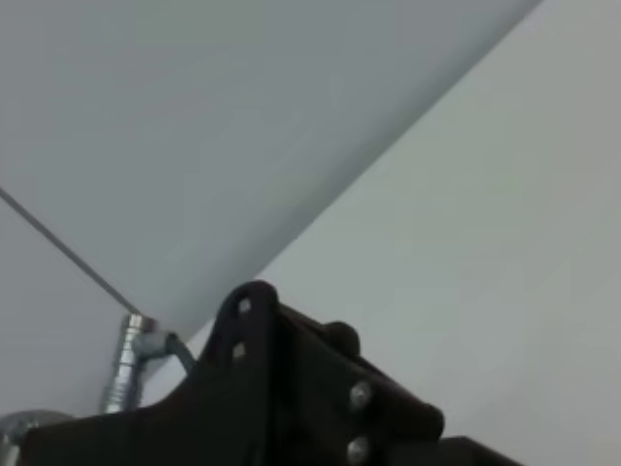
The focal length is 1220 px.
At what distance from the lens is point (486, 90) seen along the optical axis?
0.737 meters

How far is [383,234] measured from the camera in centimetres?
69.8

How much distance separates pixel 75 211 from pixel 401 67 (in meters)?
0.218

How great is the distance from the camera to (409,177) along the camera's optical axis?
72.4 centimetres

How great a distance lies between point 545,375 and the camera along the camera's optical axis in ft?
1.777

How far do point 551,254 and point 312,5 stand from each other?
0.220 metres

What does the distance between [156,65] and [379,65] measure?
14.2 cm

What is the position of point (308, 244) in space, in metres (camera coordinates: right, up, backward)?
(-0.001, -0.007, -0.743)

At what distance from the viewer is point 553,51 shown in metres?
0.717

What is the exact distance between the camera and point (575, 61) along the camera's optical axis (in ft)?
2.287

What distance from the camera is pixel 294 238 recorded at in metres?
0.768

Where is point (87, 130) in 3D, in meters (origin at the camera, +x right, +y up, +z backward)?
(-0.127, 0.058, -0.691)

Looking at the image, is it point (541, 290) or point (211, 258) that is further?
point (211, 258)

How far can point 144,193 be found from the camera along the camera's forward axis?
71.8 cm

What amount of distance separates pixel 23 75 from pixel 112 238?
4.43 inches

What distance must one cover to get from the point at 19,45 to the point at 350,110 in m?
0.208

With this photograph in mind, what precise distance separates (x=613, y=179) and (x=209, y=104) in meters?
0.240

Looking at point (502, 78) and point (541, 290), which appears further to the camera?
point (502, 78)

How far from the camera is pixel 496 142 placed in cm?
69.0

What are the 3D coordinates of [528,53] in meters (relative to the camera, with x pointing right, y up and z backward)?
(0.131, 0.108, -0.734)
